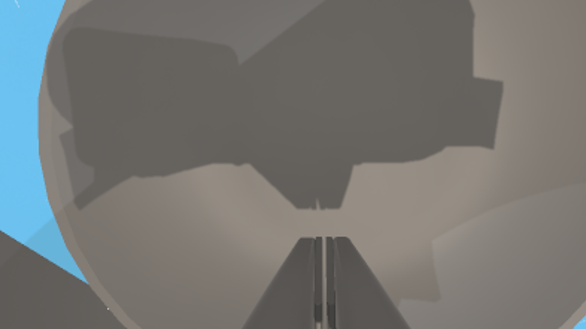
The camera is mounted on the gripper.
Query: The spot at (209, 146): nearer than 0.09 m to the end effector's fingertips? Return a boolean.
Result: true
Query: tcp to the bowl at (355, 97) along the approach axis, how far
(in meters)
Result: 0.013
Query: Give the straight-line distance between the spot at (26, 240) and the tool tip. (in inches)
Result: 4.0
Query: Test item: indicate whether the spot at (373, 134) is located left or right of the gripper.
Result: right
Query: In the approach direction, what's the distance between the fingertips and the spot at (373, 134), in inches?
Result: 0.5
